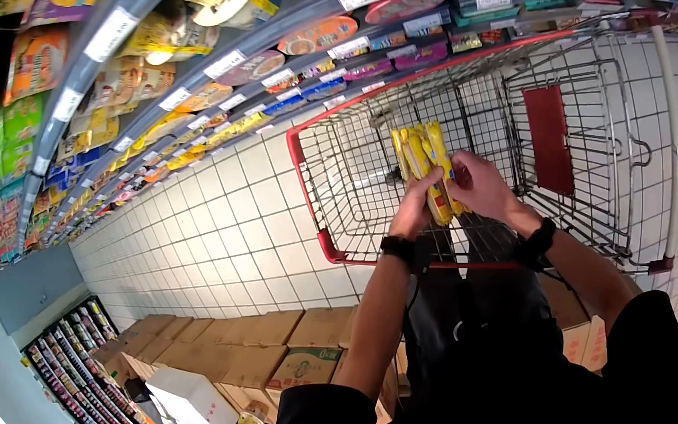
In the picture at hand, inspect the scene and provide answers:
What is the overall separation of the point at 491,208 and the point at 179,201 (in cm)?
207.0

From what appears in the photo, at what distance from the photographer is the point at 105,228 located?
2.404 m

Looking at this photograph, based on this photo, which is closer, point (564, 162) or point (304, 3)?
point (304, 3)

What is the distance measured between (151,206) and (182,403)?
1.539m

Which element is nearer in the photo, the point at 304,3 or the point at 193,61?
the point at 304,3

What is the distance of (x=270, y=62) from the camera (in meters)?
0.673

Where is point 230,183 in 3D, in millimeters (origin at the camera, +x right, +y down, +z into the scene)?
(-684, -173, 1741)

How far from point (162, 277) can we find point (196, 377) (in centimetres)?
123.9

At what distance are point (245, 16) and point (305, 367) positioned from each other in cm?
147.7

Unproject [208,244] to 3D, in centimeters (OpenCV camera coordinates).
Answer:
(-94.5, 23.7, 197.1)

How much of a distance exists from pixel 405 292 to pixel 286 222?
1277 millimetres

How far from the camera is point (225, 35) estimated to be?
1.519 feet

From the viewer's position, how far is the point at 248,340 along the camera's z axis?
67.92 inches

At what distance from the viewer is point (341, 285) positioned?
1.727 metres

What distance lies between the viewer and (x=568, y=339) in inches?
37.27

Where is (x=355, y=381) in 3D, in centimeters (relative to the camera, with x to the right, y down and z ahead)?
(1.9, 24.3, 37.1)

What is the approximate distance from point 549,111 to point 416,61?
0.578m

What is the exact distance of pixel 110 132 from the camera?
0.628 meters

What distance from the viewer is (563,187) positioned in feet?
1.841

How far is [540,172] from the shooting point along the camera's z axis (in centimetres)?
64.8

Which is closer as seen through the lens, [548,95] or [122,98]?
[122,98]
